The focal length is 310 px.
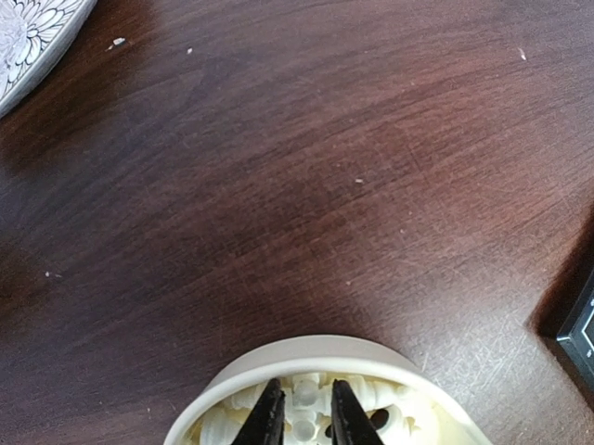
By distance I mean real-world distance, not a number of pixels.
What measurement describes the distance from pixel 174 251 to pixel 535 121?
0.204 metres

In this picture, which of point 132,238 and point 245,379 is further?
point 132,238

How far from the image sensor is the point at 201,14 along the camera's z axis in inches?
5.71

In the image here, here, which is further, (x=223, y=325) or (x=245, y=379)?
(x=223, y=325)

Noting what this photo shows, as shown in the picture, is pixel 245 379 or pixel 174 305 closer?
pixel 245 379

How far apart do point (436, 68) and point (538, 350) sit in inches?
6.36

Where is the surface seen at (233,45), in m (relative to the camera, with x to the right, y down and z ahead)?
(-0.038, -0.098, 0.142)

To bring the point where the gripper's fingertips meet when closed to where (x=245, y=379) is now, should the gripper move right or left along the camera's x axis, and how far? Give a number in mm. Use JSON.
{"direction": "left", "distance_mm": 20}

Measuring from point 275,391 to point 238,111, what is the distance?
0.120 meters

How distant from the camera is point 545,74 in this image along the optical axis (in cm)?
14.3

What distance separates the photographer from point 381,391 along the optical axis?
0.097 meters

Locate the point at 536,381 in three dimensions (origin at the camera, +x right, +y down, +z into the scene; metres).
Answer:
(0.127, 0.082, 0.125)

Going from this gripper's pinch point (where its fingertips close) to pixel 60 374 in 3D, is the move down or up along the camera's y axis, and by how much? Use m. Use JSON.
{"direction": "down", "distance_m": 0.027}

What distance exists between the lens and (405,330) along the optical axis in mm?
129

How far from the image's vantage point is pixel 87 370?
0.126 metres

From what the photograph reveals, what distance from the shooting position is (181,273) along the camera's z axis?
5.17 inches

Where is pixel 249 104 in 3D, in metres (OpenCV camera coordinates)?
(-0.027, -0.061, 0.139)

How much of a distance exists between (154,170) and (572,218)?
0.226 m

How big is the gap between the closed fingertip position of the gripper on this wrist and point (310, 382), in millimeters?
6

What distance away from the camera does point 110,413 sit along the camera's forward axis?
0.406ft

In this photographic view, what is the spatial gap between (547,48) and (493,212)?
13.9 centimetres

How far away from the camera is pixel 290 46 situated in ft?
0.466

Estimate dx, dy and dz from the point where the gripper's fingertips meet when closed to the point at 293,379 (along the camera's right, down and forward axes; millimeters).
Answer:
(-5, -1, 7)

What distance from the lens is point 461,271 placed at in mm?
131

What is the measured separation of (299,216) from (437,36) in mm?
131
